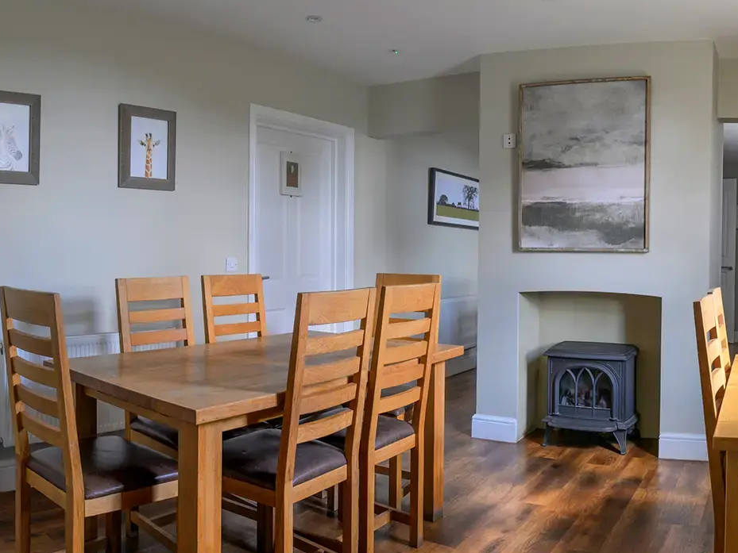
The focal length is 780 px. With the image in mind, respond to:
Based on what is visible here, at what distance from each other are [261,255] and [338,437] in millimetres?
2231

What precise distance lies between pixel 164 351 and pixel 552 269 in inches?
94.5

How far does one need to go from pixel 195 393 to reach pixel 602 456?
111 inches

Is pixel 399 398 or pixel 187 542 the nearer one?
pixel 187 542

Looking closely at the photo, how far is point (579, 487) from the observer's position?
372cm

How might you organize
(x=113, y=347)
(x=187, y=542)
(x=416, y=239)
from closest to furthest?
(x=187, y=542), (x=113, y=347), (x=416, y=239)

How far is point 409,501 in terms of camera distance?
3.33 meters

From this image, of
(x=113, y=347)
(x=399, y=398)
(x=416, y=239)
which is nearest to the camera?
(x=399, y=398)

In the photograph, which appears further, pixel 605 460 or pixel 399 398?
pixel 605 460

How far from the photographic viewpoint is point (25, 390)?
95.0 inches

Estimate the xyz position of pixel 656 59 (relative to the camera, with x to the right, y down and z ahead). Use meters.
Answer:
(1.61, -1.21, 4.30)

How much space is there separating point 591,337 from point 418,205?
7.10 ft

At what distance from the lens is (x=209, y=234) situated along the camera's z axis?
456 cm

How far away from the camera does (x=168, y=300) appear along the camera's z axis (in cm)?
395

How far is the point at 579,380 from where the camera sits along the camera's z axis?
4.44 metres

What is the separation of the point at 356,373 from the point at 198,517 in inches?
25.7

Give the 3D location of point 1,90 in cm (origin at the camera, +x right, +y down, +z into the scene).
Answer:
(-165, -84, 374)

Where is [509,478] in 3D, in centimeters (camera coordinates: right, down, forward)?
(72, 103, 389)

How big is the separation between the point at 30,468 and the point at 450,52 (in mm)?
3344

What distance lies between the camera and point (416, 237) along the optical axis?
6410 millimetres

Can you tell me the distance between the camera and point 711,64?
13.7 feet

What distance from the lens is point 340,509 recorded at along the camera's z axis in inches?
113
